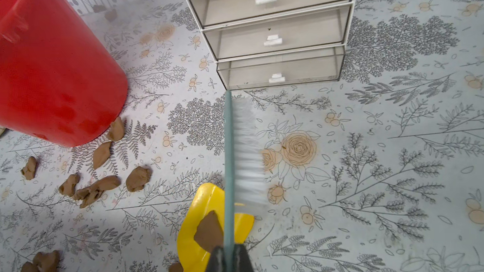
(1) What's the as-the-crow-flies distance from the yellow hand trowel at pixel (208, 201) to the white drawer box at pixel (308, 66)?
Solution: Approx. 7.4 inches.
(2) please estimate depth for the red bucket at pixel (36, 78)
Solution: Approx. 10.0 inches.
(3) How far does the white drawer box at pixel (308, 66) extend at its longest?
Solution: Approx. 5.9 inches.
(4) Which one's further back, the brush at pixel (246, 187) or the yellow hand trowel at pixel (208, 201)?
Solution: The yellow hand trowel.
